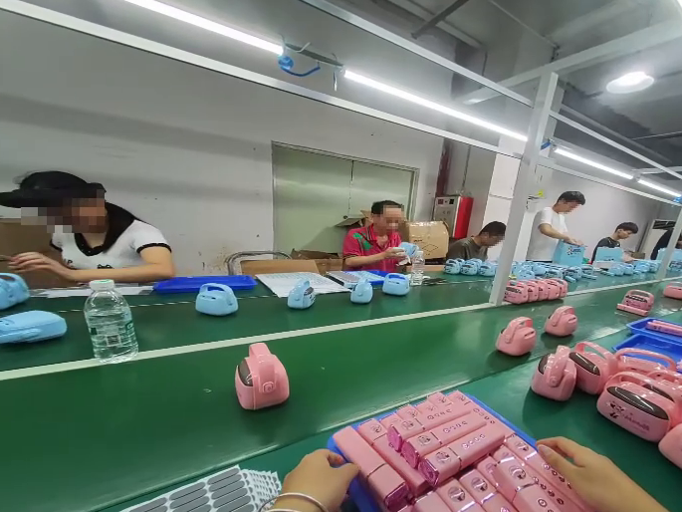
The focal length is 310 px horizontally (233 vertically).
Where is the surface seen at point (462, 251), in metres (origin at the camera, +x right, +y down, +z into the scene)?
(1.010, -0.062, 2.444)

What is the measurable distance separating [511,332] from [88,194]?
1.389m

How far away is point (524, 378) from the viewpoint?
58.4 centimetres

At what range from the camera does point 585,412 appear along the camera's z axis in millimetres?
472

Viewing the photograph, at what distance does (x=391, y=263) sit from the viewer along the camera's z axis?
6.878ft

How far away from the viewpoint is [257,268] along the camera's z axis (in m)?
2.365

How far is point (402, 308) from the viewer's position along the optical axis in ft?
4.490

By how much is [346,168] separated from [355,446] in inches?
147.23

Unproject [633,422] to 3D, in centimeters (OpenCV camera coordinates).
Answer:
(48.1, 36.7, 38.9)

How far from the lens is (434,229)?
3.414 meters

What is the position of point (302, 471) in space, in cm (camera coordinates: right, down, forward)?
(-3.7, 27.2, 28.9)

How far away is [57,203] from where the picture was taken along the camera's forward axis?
1.250 m

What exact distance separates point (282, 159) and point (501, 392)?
11.209 ft

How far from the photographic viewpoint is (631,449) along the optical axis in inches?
14.05

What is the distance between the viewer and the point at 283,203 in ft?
11.996

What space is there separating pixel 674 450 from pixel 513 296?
3.091 feet
